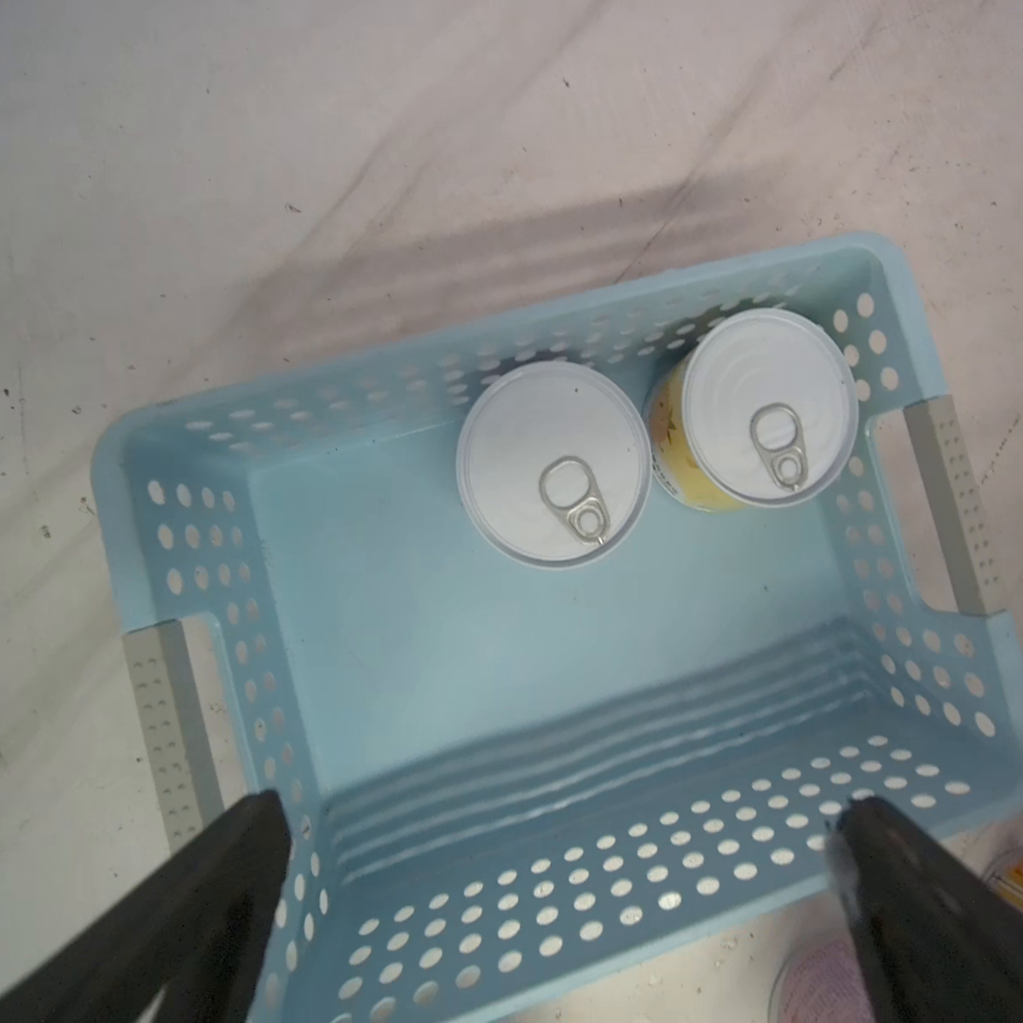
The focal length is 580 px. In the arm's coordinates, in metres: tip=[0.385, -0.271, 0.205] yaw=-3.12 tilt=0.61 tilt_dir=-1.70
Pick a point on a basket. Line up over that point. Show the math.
Basket: pixel (651, 873)
Where the gripper would land: (530, 670)
Gap right in the picture: about 0.045 m
Gap up in the picture: about -0.065 m
Picture right, in the arm's axes = (cos(yaw), sin(yaw)) = (cos(-3.12), sin(-3.12)) = (-1.000, -0.022)
Picture up, in the arm's axes = (-sin(yaw), cos(yaw)) = (0.022, -1.000)
Move = gap right * picture right + gap up * picture up = 0.045 * (-1.000, -0.022) + (-0.065) * (0.022, -1.000) = (-0.046, 0.064) m
Target = tip + move = (0.385, -0.271) + (-0.046, 0.064) = (0.339, -0.207) m
Length of the move = sqrt((-0.046)^2 + 0.064^2) = 0.079 m
Lined up already (within 0.02 m)? 0.079 >= 0.02, so no
